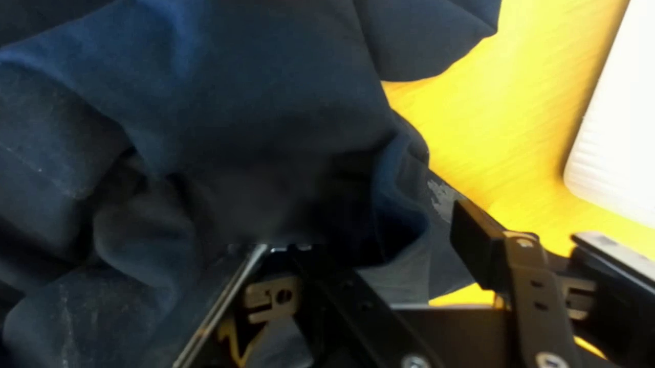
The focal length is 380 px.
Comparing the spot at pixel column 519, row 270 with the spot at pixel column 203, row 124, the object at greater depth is the spot at pixel column 203, row 124.
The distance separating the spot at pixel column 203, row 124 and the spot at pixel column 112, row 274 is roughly 8 cm.
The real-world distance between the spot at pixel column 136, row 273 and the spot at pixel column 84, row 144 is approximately 5 cm.
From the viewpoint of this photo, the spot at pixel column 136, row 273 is 15 cm away.
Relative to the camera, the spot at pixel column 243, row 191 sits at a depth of 17 cm.
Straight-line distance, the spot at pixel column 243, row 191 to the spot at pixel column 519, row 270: 12 cm.
